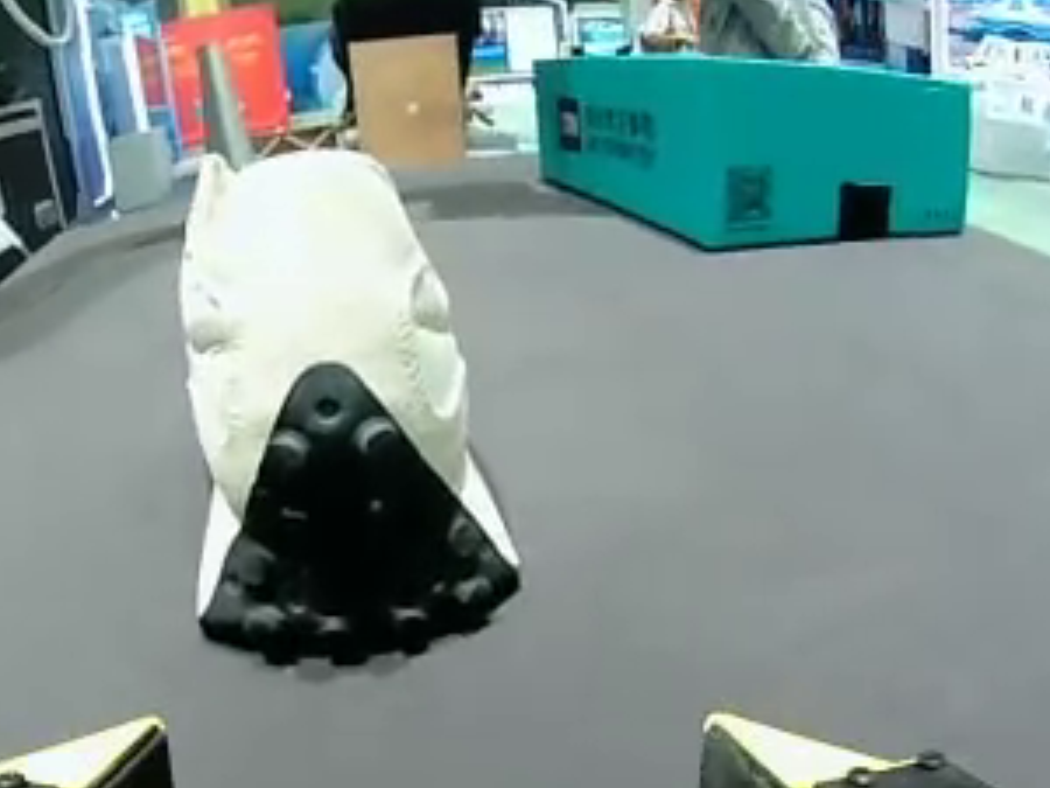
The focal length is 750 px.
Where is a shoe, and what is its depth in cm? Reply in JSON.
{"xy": [320, 379], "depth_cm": 15.8}
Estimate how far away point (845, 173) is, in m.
0.477
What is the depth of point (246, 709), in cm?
17.9
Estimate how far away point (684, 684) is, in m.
0.170
